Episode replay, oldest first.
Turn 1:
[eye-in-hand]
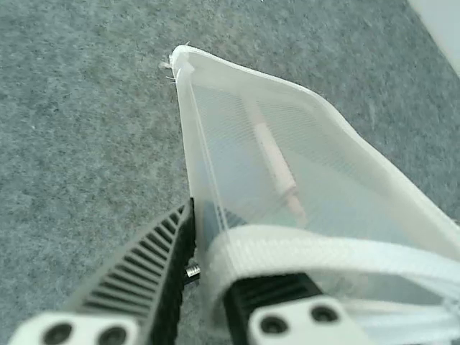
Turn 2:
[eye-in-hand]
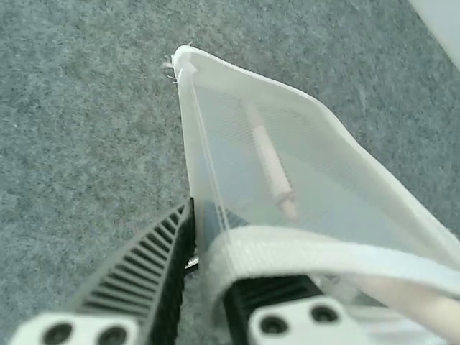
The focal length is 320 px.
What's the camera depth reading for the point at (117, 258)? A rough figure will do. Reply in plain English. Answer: Approximately 4 in.
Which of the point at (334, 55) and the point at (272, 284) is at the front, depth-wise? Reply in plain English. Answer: The point at (272, 284) is the nearer one.
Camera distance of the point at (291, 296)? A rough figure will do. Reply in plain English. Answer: Maybe 3 in.
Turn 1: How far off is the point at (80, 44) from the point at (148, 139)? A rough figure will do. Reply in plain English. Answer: roughly 3 in
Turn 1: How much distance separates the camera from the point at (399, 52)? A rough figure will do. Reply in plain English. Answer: Its depth is about 13 in.
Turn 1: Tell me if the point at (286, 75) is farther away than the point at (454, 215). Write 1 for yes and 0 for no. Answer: 0
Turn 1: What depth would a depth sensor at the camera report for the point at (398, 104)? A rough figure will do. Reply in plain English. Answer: Looks like 13 in.
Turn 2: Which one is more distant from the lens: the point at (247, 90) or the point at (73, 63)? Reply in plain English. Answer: The point at (247, 90) sits farther back.
